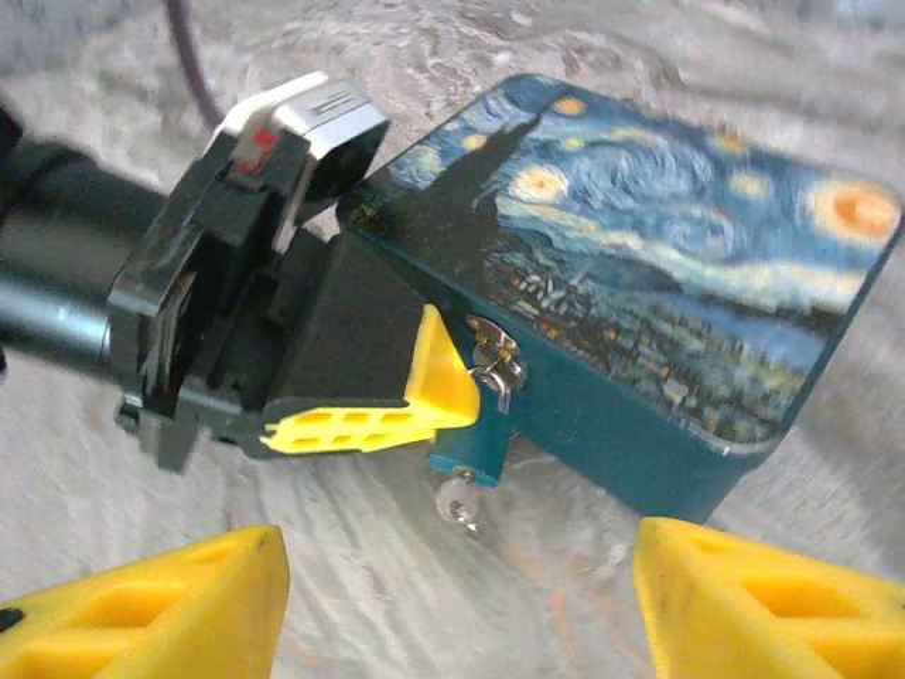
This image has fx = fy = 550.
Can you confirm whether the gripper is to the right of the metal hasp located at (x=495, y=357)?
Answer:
nope
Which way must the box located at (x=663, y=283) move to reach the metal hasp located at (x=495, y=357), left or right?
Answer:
left
